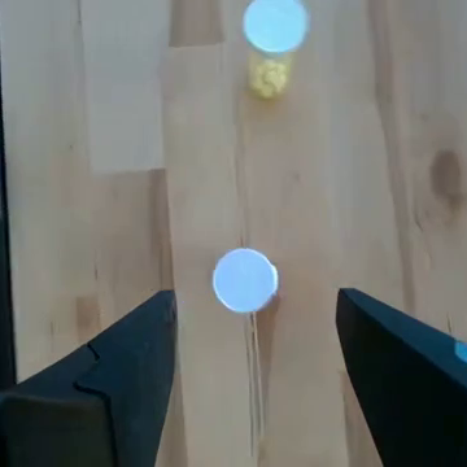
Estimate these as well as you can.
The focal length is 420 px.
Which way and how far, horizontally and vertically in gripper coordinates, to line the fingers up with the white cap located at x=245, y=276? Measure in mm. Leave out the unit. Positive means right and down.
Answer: -1, 23
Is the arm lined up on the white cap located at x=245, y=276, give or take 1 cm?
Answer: no
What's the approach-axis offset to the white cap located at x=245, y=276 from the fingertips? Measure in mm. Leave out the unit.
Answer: 62
